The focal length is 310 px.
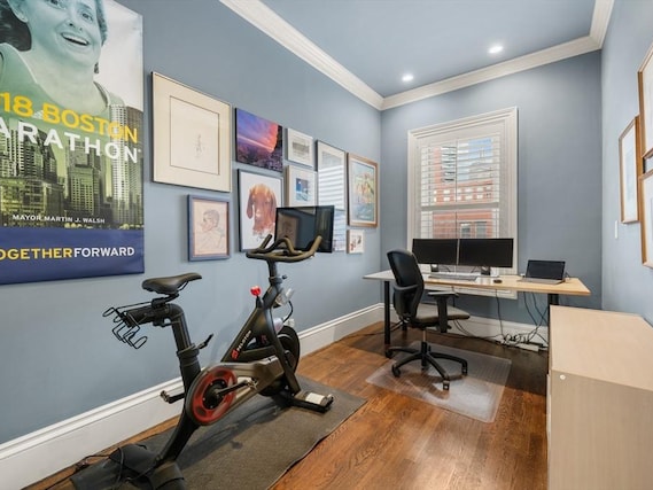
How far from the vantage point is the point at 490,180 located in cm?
344

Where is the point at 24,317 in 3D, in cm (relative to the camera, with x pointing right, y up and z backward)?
(-141, -34, -137)

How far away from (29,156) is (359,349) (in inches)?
112

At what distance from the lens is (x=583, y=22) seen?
2.69m

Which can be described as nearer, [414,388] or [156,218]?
[156,218]

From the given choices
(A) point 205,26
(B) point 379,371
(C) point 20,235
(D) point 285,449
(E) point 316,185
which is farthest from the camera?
(E) point 316,185

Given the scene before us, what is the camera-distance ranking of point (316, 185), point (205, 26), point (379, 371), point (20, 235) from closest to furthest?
point (20, 235) < point (205, 26) < point (379, 371) < point (316, 185)

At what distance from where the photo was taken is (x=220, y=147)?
85.4 inches

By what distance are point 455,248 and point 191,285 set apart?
260cm

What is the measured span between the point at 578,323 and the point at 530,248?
5.68 ft

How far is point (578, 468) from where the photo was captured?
1.07m

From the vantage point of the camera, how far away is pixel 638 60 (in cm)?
175

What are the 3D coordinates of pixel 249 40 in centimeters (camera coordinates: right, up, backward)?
(-61, 162, -240)

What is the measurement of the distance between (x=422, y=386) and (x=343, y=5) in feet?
9.85

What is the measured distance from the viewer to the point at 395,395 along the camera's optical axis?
7.31 ft

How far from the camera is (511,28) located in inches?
108

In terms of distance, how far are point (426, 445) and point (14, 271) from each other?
2.22 m

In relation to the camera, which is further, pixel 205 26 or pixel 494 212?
pixel 494 212

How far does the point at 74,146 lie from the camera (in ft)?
4.93

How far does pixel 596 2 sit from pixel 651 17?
131 centimetres

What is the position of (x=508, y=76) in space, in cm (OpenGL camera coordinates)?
(191, 178, -333)

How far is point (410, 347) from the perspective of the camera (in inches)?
123

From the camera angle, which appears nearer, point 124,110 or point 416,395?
point 124,110
